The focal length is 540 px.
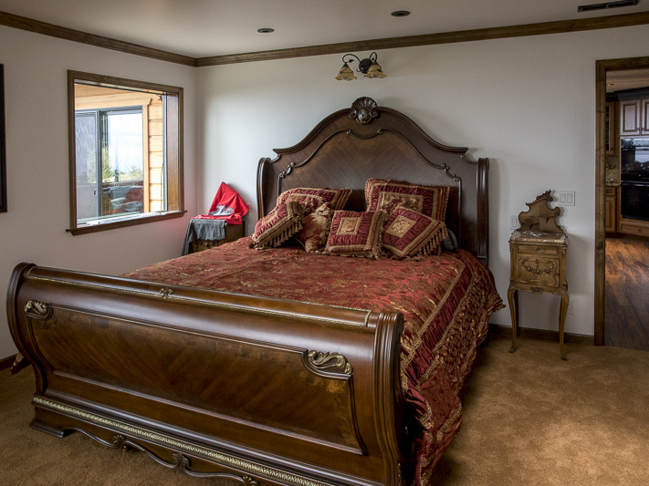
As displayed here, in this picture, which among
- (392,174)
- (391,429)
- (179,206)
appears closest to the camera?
(391,429)

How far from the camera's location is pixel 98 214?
454 cm

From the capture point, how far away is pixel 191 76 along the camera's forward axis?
497 centimetres

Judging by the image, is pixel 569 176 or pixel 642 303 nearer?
pixel 569 176

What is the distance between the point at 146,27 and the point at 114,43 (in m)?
0.49

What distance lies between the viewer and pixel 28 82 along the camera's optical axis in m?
3.58

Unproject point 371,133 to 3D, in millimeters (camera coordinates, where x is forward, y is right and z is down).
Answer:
(4278, 369, -867)

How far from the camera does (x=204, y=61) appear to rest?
4.92m

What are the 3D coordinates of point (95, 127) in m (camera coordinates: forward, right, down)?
(4.62, -1.96, -0.99)

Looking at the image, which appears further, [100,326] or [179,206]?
[179,206]

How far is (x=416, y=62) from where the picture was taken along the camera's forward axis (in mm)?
4165

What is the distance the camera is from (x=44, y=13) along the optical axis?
11.1 feet

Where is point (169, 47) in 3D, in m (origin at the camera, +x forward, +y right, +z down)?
(4.48, -1.29, -1.62)

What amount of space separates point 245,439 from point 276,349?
0.50 m

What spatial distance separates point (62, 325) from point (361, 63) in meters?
2.87

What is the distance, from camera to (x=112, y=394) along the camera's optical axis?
250 centimetres

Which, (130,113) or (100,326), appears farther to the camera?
(130,113)

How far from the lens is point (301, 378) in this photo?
1932mm

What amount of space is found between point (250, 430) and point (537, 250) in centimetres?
235

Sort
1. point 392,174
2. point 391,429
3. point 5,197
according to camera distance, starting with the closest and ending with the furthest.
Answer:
point 391,429 < point 5,197 < point 392,174

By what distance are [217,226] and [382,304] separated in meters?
2.52

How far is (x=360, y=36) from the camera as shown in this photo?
4.11 meters

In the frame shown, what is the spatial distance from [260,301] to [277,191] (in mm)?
2731
